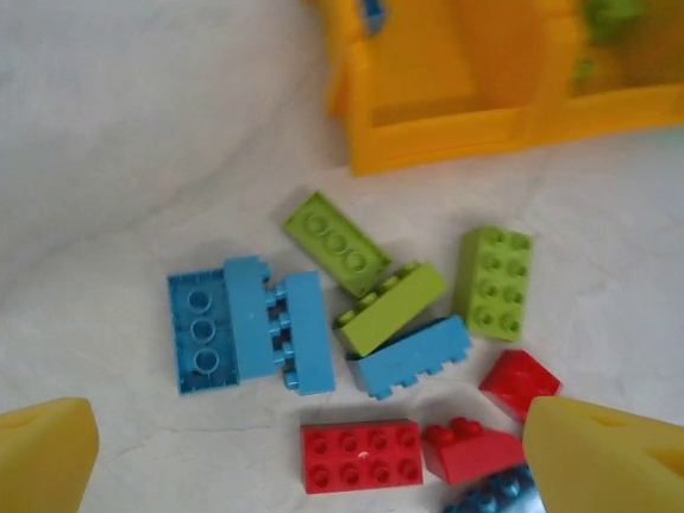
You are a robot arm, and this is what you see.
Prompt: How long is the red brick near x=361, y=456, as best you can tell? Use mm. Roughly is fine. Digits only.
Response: 64

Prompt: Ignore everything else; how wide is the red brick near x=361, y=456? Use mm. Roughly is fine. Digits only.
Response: 34

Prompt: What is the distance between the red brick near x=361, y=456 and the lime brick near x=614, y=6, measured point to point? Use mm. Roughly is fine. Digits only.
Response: 340

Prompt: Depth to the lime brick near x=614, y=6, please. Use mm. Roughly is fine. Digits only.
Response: 318

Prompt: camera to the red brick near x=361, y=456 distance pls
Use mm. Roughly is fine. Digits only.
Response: 248

